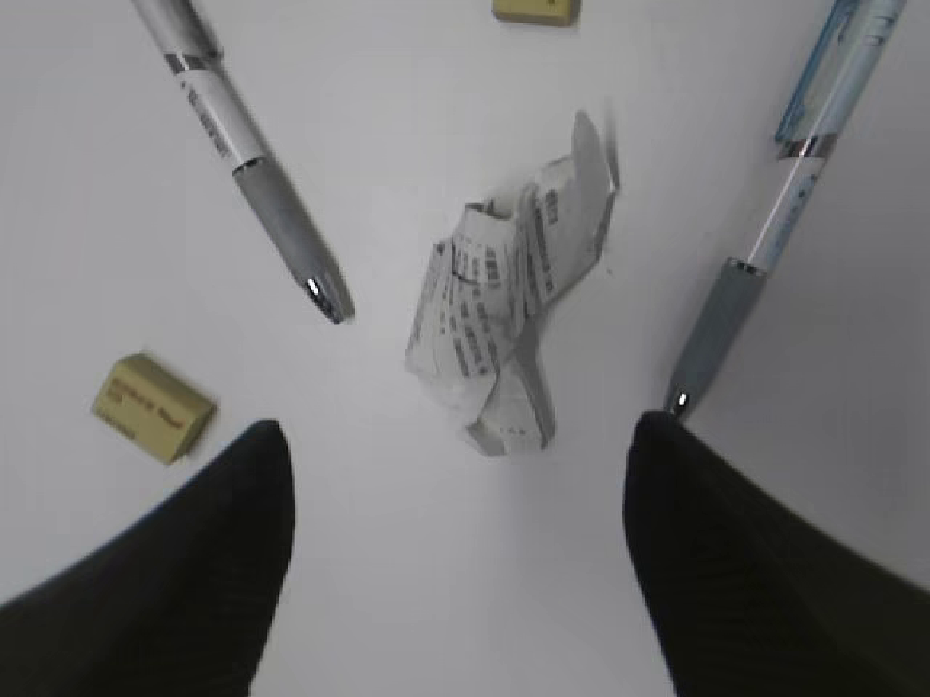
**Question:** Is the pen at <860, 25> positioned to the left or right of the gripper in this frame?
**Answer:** right

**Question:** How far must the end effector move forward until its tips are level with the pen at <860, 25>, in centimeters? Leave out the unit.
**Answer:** 9.6

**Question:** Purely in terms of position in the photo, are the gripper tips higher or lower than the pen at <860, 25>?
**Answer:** lower

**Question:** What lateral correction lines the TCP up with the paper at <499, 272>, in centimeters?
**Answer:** 1.1 right

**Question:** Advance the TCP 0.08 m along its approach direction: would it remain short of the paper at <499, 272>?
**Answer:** no

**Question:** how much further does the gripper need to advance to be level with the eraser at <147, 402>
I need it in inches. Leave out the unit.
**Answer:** 3.9

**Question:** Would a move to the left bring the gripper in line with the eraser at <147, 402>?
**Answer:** yes

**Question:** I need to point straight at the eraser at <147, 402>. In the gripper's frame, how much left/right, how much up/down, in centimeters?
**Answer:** 9.7 left / 4.4 down

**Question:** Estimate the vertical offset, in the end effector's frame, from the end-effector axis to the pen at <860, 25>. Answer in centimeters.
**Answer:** 6.6 up

